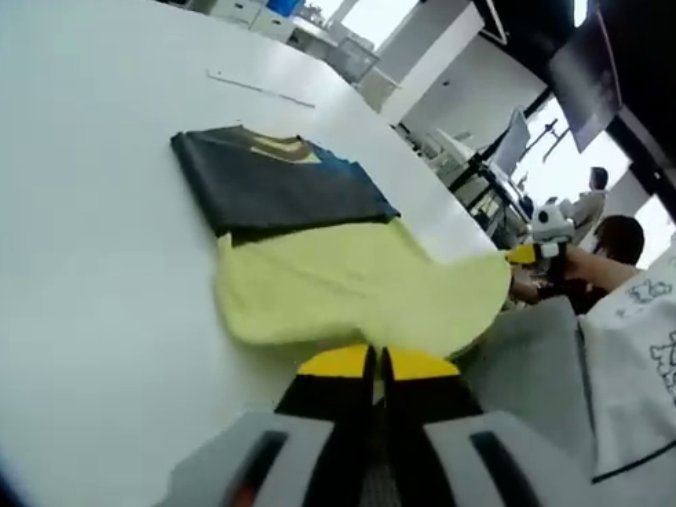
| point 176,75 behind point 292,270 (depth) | 0.105 m |
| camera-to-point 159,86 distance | 0.333 m |
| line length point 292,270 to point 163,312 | 0.129 m |
